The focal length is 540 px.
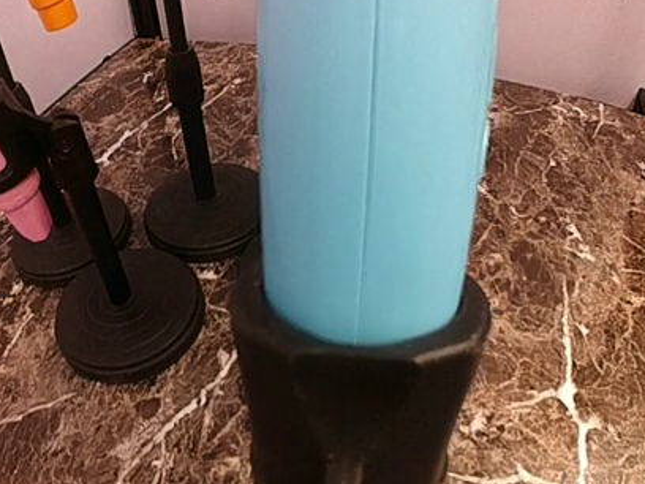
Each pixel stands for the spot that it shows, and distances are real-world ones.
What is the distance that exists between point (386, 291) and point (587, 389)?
0.31m

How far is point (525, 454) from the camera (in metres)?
0.29

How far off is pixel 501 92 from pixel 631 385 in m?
0.38

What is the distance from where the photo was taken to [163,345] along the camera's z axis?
334 millimetres

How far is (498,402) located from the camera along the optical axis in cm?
31.6

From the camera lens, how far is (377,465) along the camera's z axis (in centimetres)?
7.7

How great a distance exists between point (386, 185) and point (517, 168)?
0.46 meters

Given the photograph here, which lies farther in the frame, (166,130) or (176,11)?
(166,130)

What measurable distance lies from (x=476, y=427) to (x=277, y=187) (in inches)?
10.93

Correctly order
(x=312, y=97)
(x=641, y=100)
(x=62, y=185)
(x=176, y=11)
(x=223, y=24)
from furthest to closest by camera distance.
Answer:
(x=223, y=24), (x=641, y=100), (x=176, y=11), (x=62, y=185), (x=312, y=97)

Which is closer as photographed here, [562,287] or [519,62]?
[562,287]

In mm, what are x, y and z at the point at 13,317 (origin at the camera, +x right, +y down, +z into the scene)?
(-240, 54, 371)

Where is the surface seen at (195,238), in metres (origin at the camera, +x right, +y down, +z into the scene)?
(-0.096, -0.004, 0.404)

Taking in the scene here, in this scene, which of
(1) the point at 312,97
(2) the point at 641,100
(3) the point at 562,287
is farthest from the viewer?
(2) the point at 641,100

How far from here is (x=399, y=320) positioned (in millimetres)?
75

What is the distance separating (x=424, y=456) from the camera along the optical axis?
80 millimetres

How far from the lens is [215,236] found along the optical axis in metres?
0.41

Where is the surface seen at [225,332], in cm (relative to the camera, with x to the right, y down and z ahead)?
(-6.6, 6.1, 36.0)

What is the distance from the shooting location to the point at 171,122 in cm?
55.3

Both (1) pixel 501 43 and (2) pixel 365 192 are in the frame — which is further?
(1) pixel 501 43

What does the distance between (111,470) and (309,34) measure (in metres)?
0.30

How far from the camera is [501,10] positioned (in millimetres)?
625
